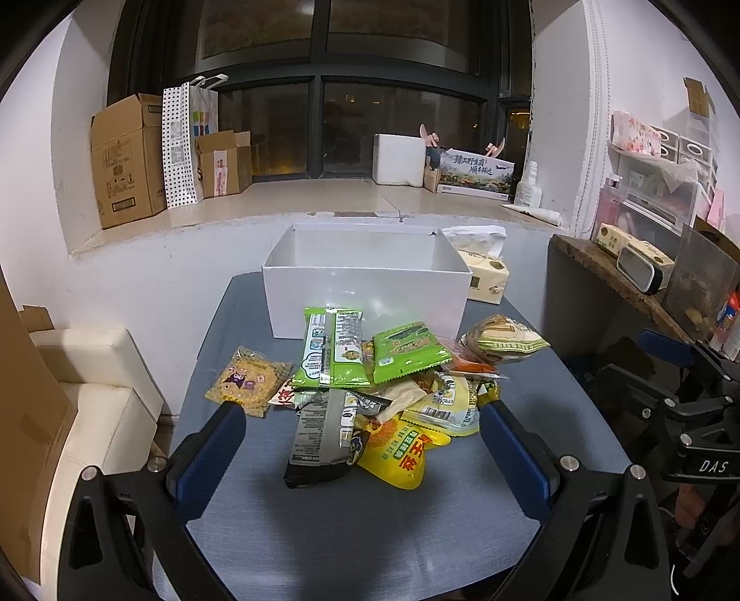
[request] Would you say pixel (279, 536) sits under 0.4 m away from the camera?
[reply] yes
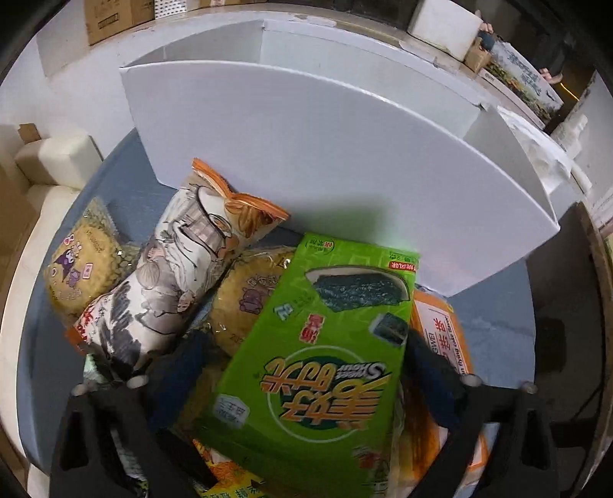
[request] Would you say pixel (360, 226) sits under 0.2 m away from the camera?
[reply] yes
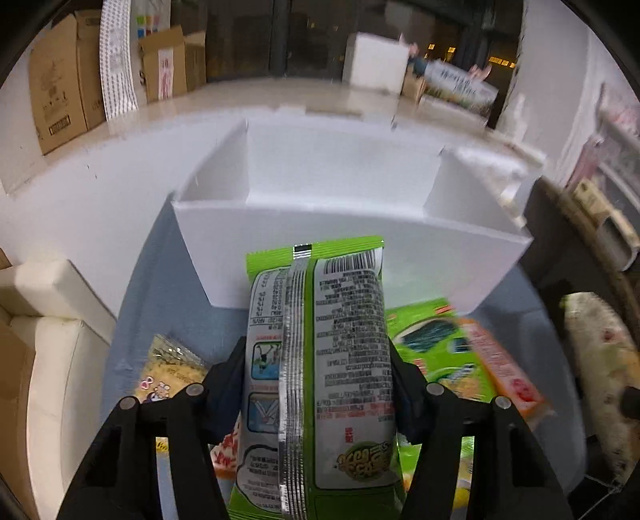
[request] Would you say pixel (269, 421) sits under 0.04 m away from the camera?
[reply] no
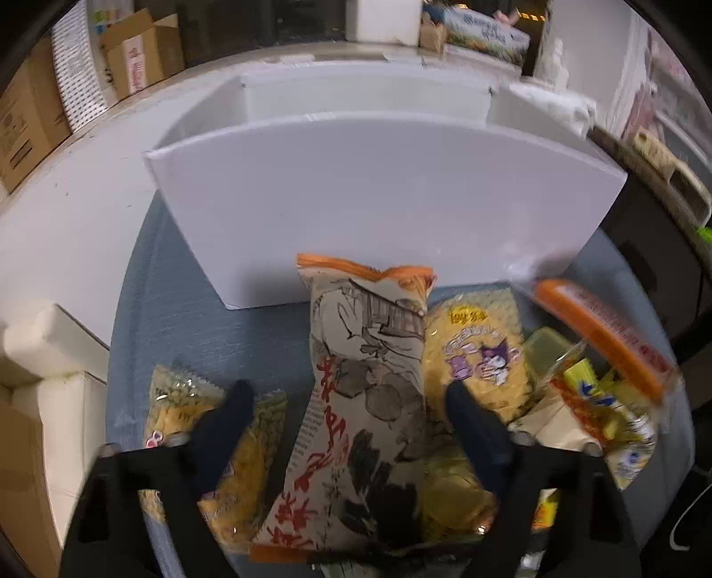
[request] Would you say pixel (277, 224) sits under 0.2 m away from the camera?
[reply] yes
